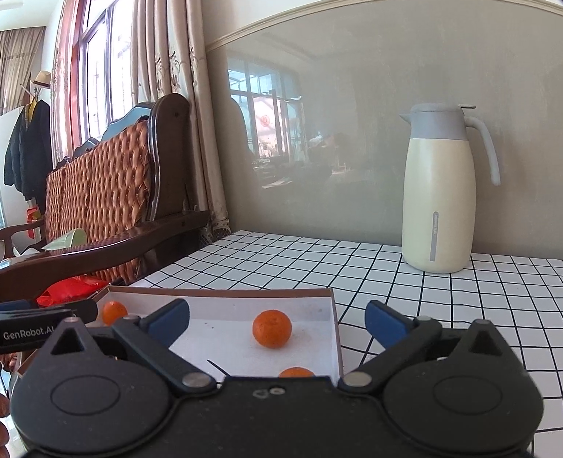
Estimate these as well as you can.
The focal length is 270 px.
Input: Estimate depth: the checked tablecloth at pixel x=394, y=282. [mm] A rough figure will do.
Output: It's roughly 390 millimeters from the lens.
Input: Along the viewing direction, how far away is the cream thermos jug at pixel x=440, y=194 in mm? A rough figure will do.
Output: Somewhere near 356 millimeters.
Input: From where this photo was taken, how far away is the surface at x=153, y=139 in mm? A rough figure will do.
Output: Maybe 610 millimeters.
Input: What margin of depth does the surface at x=295, y=236 have over the surface at x=455, y=259 in mm? A rough figure will do.
Output: 309 millimeters.
Input: How far is the surface at x=407, y=244 away from the cream thermos jug at pixel x=440, y=194 in mm? A rough figure will do.
Output: The distance is about 107 millimeters.
Input: Give the 3D distance separating the checked tablecloth at pixel x=394, y=282 and the surface at x=295, y=236. [mm] A rough figure will do.
Output: Approximately 329 millimeters.
Input: The surface at x=480, y=265 or the surface at x=153, y=234: which one is nearer the camera?
Output: Going with the surface at x=480, y=265.
